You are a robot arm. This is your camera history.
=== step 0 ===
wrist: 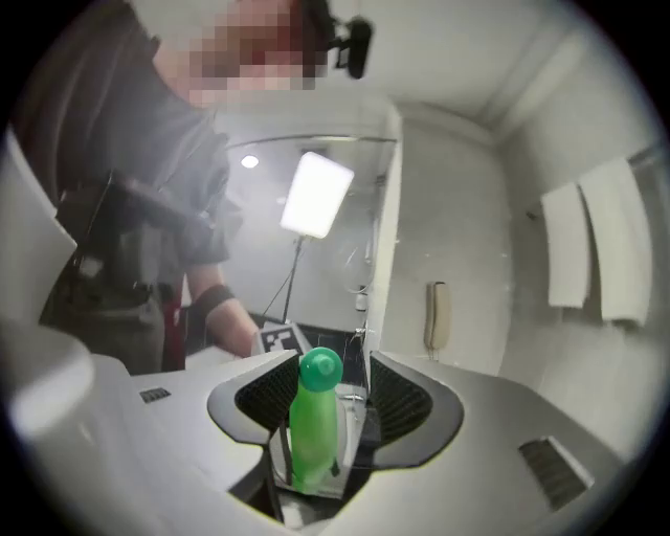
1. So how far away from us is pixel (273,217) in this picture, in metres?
1.37 meters.
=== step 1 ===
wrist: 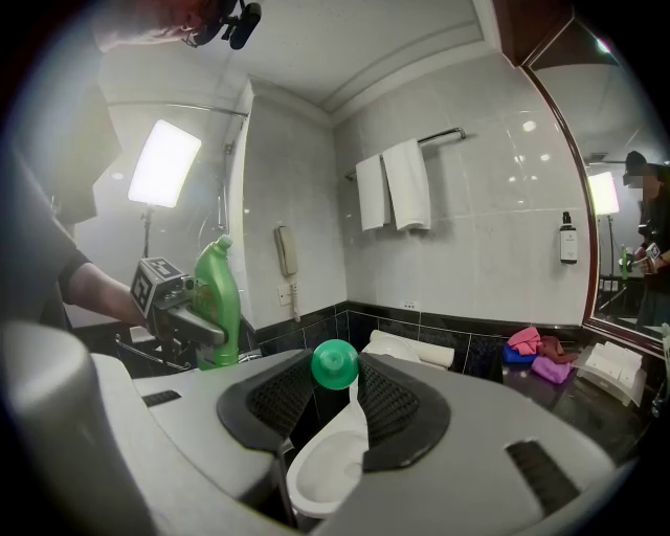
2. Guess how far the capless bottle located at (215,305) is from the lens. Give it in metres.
0.19 meters.
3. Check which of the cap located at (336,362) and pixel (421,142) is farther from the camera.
Pixel (421,142).
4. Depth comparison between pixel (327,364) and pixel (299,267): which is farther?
Pixel (299,267).
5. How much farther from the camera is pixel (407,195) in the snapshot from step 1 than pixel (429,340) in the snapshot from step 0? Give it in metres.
0.11 meters.
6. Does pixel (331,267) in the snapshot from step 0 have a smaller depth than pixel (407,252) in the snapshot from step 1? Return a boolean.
False
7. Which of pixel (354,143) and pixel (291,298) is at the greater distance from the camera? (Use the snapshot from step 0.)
Pixel (291,298).
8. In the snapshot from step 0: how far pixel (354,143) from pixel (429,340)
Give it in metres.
1.16 meters.
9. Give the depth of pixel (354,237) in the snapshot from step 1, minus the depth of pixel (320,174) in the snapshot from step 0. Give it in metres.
0.15 meters.
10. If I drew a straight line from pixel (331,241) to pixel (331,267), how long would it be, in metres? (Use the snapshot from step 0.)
0.21 meters.
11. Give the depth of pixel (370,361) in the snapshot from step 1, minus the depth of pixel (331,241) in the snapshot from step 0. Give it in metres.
-1.13 meters.
